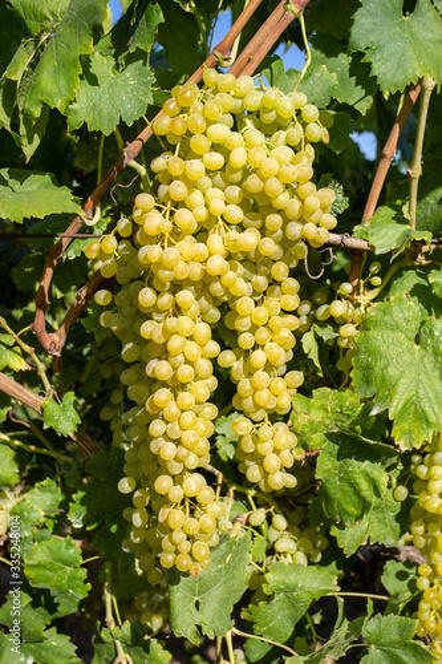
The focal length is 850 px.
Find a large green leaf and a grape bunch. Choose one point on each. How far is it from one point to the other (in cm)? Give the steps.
Large green leaf: pixel (359, 493), depth ≈ 63.9 cm
Grape bunch: pixel (201, 288), depth ≈ 58.4 cm
Gap across the image ≈ 19.1 cm
Depth gap = 63.9 − 58.4 = 5.5 cm
Distance = √(gap across the image² + depth gap²) = √(19.1² + 5.5²) = 19.9 cm
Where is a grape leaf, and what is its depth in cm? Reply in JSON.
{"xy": [210, 592], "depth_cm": 64.9}
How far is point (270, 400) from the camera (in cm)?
59.9
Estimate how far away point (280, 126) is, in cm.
59.3
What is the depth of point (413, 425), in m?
0.607
